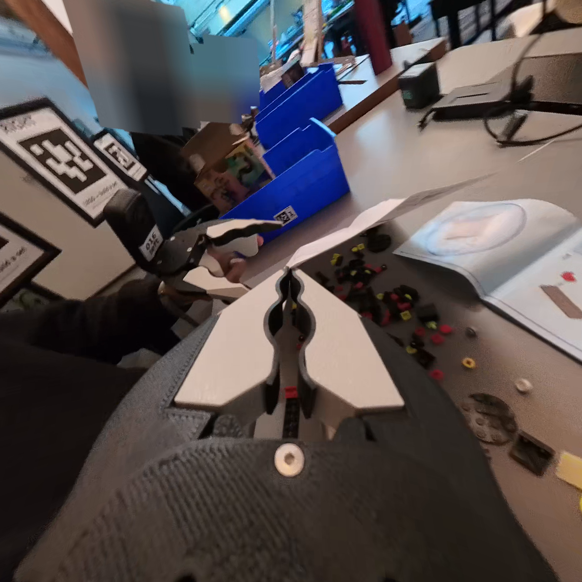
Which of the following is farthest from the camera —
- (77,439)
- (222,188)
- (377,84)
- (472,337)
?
(377,84)

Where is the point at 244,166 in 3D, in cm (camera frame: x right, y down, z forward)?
(-9.4, -25.2, 49.5)

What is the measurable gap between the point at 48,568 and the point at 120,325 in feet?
1.51

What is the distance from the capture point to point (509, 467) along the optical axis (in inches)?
6.07

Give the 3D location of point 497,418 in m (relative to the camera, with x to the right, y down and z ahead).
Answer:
(0.142, 0.087, 0.167)

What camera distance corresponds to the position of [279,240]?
19.61 inches

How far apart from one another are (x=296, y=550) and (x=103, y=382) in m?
0.40

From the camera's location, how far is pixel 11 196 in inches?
121.19

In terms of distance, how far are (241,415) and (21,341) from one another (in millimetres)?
476

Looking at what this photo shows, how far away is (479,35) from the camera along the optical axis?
1788 millimetres

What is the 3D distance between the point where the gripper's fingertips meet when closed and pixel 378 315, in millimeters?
154

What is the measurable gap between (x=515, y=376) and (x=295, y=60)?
4.100 ft

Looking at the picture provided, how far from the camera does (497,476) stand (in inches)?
6.07

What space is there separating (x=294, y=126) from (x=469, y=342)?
819 mm

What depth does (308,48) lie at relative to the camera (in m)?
1.01

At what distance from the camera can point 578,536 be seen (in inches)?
5.00

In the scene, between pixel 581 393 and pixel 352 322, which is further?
pixel 581 393

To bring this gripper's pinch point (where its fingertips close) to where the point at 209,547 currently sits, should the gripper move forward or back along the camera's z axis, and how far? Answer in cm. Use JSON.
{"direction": "back", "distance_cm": 11.3}

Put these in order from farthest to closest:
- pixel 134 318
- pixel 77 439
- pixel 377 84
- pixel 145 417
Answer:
pixel 377 84
pixel 134 318
pixel 77 439
pixel 145 417

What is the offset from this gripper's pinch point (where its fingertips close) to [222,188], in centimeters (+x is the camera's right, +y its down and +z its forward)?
(-14.6, -20.4, 36.5)

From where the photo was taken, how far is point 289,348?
0.31 metres

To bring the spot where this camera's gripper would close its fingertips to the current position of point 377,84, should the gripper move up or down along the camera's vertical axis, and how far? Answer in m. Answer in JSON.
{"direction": "up", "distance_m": 0.576}

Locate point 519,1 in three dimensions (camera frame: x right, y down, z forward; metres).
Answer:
(1.472, -1.865, 1.576)

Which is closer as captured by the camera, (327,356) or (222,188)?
(327,356)

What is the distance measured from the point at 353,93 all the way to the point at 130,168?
1.43 m

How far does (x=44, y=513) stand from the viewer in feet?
0.71

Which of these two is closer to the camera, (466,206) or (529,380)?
(529,380)
